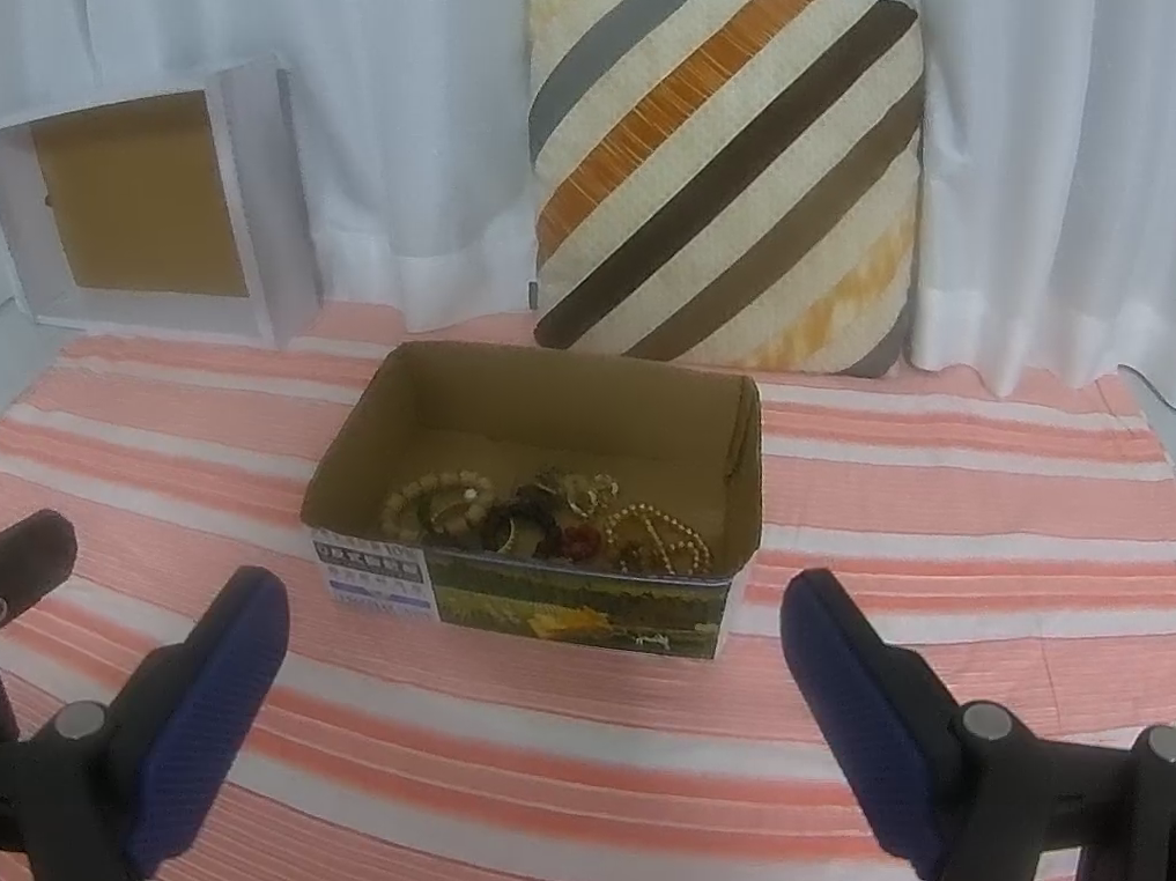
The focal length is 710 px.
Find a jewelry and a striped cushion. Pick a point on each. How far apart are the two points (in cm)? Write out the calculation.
Jewelry: pixel (438, 505), depth ≈ 54.6 cm
Striped cushion: pixel (720, 135), depth ≈ 60.5 cm
Offset in the image plane ≈ 40.3 cm
Depth offset = 60.5 - 54.6 = 5.9 cm
Distance = √(offset in the image plane² + depth offset²) = √(40.3² + 5.9²) = 40.7 cm
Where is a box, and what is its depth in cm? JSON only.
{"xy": [502, 412], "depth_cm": 60.3}
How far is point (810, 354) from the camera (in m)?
0.668
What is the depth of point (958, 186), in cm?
58.8
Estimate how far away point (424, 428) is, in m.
0.632
